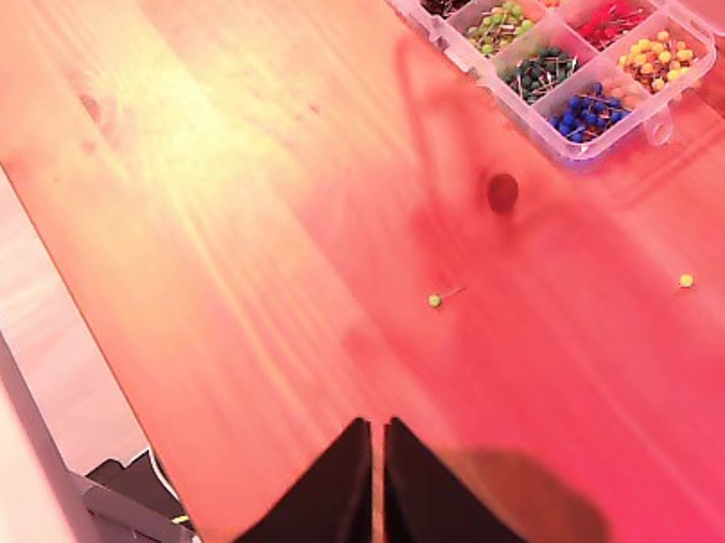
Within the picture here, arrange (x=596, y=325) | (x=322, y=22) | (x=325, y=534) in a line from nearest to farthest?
(x=325, y=534) < (x=596, y=325) < (x=322, y=22)

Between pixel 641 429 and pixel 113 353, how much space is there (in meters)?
0.182

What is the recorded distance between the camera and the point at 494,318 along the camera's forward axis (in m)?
0.269

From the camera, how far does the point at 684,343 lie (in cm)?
25.3

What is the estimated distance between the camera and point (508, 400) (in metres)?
0.257

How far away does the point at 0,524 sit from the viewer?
0.262m

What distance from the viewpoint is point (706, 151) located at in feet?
0.907

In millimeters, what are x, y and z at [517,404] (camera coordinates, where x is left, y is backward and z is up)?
(-49, -257, -42)

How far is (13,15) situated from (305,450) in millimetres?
252

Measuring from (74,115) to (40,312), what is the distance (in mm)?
88

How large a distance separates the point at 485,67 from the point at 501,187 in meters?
0.043

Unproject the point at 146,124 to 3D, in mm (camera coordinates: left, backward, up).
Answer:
(89, -334, 60)

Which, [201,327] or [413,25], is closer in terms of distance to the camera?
[201,327]

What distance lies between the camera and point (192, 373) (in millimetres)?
285

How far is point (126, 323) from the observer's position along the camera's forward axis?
29.8cm

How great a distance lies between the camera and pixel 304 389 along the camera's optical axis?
273 millimetres

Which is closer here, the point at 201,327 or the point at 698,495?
the point at 698,495

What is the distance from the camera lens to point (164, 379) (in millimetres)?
287

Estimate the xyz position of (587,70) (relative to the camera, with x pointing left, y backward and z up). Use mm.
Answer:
(-76, -275, 68)

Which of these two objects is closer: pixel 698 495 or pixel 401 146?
pixel 698 495

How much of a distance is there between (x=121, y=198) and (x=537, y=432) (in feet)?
0.601

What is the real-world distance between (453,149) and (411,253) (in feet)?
0.143

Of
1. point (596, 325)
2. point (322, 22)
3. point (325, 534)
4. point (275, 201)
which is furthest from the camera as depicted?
point (322, 22)
